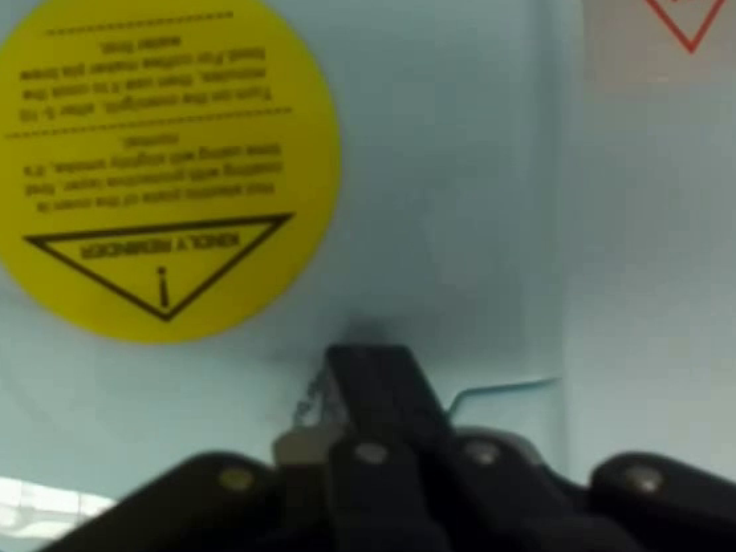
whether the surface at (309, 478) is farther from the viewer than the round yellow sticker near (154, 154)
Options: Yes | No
No
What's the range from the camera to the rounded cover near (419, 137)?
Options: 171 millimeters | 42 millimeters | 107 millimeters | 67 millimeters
171 millimeters
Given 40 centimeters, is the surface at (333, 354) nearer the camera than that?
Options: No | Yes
Yes
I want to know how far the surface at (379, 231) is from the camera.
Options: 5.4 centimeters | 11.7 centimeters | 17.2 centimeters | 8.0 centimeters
17.2 centimeters
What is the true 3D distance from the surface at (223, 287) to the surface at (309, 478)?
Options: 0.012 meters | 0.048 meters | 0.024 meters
0.048 meters
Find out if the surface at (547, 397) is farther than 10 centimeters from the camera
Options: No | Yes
Yes
